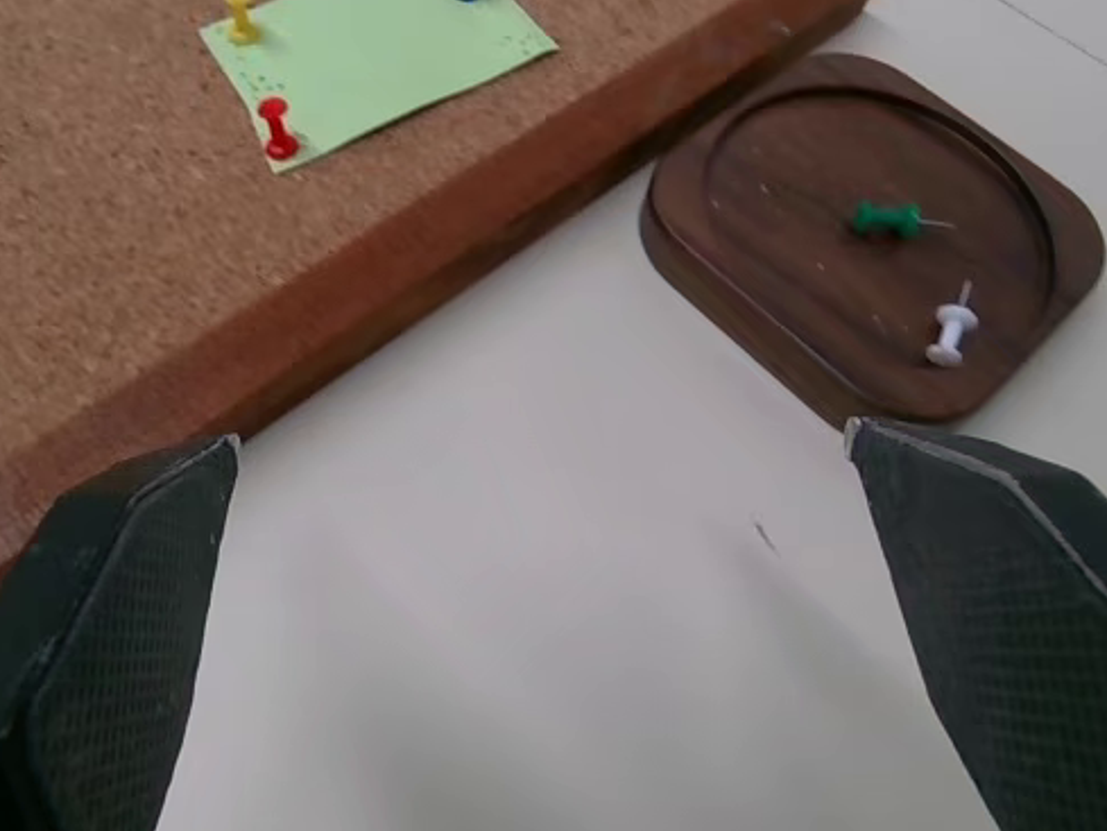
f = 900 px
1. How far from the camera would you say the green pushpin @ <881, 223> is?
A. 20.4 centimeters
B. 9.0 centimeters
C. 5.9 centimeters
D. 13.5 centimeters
A.
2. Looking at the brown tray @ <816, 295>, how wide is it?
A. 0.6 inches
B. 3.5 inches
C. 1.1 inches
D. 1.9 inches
B.
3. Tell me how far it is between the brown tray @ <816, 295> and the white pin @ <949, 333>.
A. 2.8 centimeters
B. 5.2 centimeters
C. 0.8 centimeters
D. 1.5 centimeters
A.
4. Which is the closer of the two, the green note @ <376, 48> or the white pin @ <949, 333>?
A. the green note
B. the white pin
B.
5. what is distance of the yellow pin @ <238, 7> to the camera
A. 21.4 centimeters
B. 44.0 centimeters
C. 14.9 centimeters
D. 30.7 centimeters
A.
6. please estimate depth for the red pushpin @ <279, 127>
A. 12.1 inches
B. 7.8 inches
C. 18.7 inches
B.
